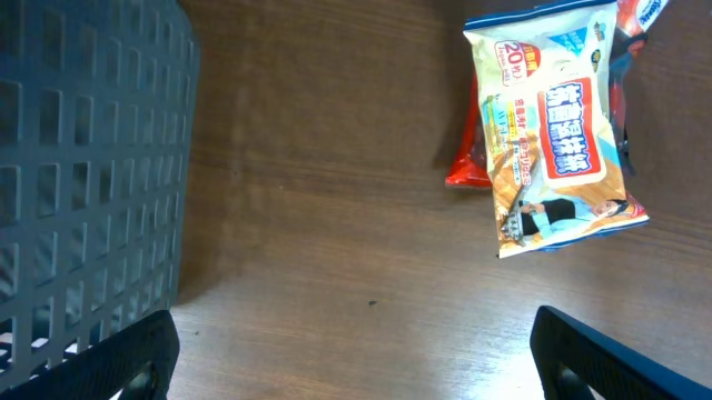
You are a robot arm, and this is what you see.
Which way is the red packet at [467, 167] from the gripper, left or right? right
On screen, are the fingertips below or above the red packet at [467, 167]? below
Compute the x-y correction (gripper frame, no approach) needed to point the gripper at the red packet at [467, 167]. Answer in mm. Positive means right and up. (110, -56)
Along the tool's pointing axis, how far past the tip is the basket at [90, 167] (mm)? 140
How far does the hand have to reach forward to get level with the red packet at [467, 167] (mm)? 268
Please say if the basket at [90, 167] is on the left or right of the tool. left
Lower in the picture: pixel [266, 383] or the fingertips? pixel [266, 383]
